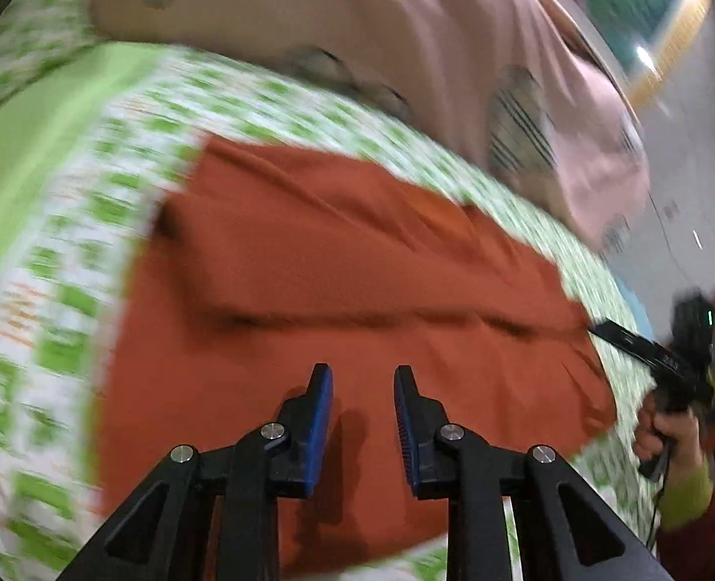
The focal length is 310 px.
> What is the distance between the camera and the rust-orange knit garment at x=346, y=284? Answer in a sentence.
The rust-orange knit garment at x=346, y=284 is at a depth of 18.6 centimetres.
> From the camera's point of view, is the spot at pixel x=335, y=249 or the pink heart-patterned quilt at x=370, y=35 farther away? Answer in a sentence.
Between the pink heart-patterned quilt at x=370, y=35 and the spot at pixel x=335, y=249, the more distant from the lens is the pink heart-patterned quilt at x=370, y=35.
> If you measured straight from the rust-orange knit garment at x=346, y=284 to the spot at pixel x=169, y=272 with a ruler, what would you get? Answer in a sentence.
As the crow flies, the rust-orange knit garment at x=346, y=284 to the spot at pixel x=169, y=272 is 10.5 centimetres.
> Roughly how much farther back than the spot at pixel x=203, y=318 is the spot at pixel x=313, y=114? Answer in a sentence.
The distance from the camera to the spot at pixel x=313, y=114 exceeds that to the spot at pixel x=203, y=318 by 15.4 centimetres.
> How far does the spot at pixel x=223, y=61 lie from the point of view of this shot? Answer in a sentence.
Measured from the camera, the spot at pixel x=223, y=61 is 26.6 centimetres away.
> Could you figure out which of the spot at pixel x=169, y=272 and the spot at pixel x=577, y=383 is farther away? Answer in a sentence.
Between the spot at pixel x=169, y=272 and the spot at pixel x=577, y=383, the one lying at greater depth is the spot at pixel x=577, y=383.
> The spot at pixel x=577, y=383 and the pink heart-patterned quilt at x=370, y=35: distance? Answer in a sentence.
Measured point to point, the spot at pixel x=577, y=383 and the pink heart-patterned quilt at x=370, y=35 are 47.8 centimetres apart.
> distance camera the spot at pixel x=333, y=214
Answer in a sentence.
The distance from the camera to the spot at pixel x=333, y=214 is 21.7 centimetres.
